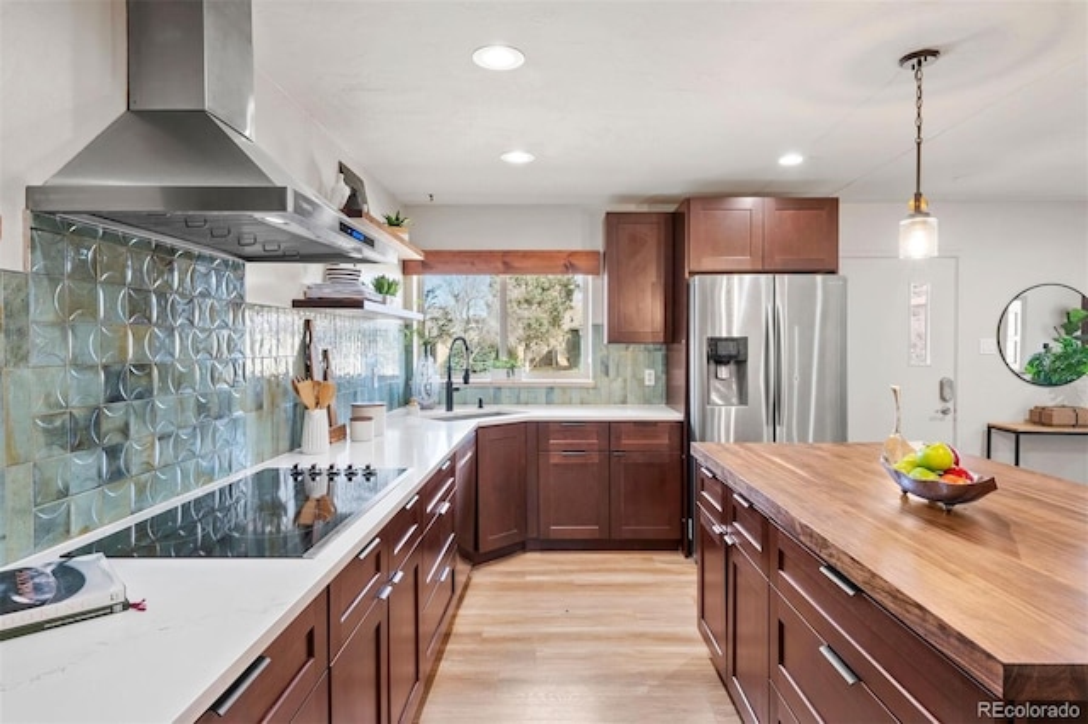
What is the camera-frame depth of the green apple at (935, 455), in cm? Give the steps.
Edges: (918, 458), (957, 459)
Physical size parallel to the image plane ≈ 10.5 cm
Size in the image = √((957 − 918)² + (459 − 458)²) = 39 px
Focal length ≈ 600 px
Distance = focal length × physical size ÷ size in the image = 600 × 10.5 ÷ 39 = 161.5 cm
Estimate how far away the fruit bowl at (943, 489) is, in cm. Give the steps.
Edges: (885, 471), (997, 487)
Physical size parallel to the image plane ≈ 28.7 cm
Size in the image = √((997 − 885)² + (487 − 471)²) = 113 px
Distance = focal length × physical size ÷ size in the image = 600 × 28.7 ÷ 113 = 152.4 cm
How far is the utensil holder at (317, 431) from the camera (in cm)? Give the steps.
Edges: (314, 408), (314, 455)
Physical size parallel to the image plane ≈ 20.0 cm
Size in the image = 455 − 408 = 47 px
Distance = focal length × physical size ÷ size in the image = 600 × 20.0 ÷ 47 = 255.3 cm
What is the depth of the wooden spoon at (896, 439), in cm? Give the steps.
Edges: (895, 384), (894, 464)
Physical size parallel to the image plane ≈ 25.3 cm
Size in the image = √((895 − 894)² + (464 − 384)²) = 80 px
Distance = focal length × physical size ÷ size in the image = 600 × 25.3 ÷ 80 = 189.8 cm
